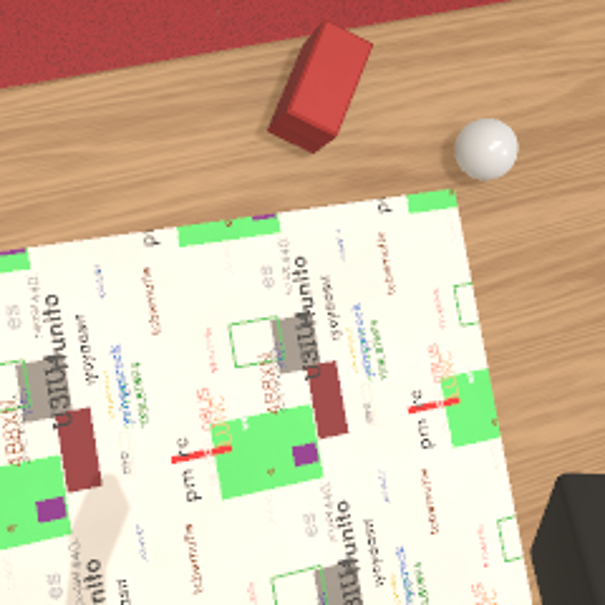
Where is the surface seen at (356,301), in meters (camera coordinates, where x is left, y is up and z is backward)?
(-0.022, 0.001, -0.371)

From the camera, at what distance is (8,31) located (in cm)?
101.0

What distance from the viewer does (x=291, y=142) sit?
36.5 cm

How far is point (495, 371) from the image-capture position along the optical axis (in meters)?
0.388

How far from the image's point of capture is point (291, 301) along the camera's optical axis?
36.2 cm

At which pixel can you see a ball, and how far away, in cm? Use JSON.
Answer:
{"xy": [485, 149], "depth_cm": 36.7}

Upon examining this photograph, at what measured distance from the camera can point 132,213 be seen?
0.345 m

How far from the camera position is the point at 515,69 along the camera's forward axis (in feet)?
1.318

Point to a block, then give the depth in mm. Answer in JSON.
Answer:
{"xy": [321, 86], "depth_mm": 338}

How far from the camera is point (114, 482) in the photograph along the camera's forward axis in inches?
13.25

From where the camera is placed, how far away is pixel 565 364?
0.399 m
